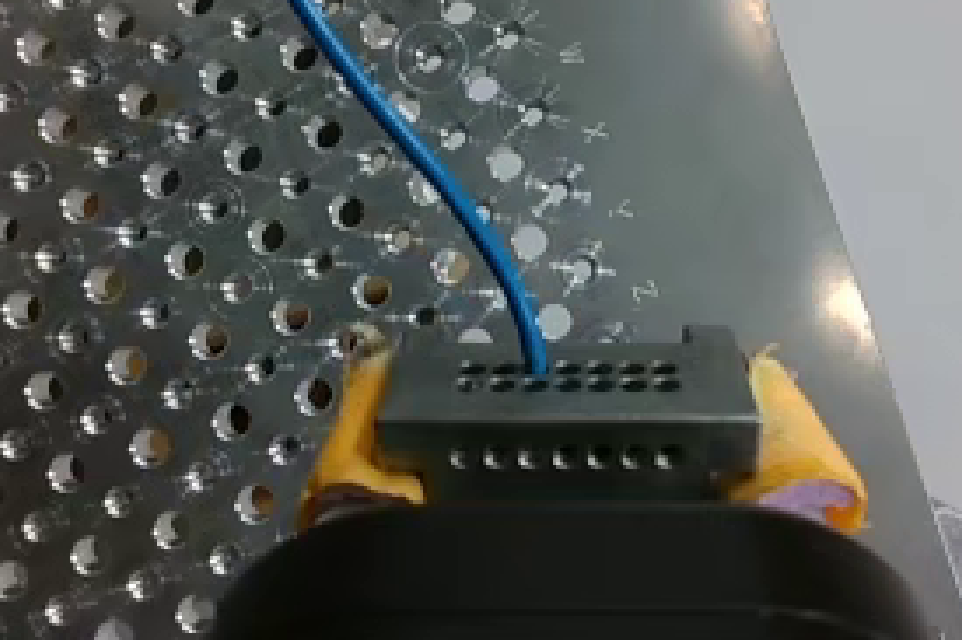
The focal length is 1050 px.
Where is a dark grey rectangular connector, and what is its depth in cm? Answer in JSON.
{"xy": [631, 428], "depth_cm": 10.6}
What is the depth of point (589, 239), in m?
0.253
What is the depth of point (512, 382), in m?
0.112
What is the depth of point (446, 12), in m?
0.257
